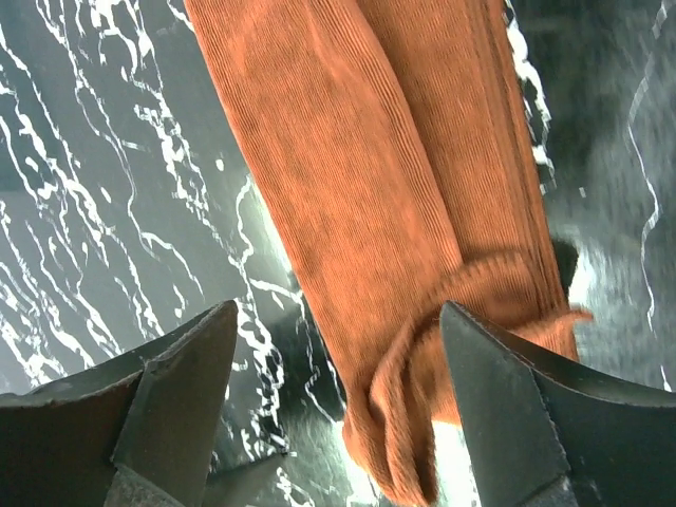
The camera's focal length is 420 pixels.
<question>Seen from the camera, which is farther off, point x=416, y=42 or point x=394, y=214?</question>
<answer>point x=394, y=214</answer>
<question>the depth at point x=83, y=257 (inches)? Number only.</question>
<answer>12.5</answer>
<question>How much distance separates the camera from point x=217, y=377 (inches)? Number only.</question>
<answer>4.9</answer>
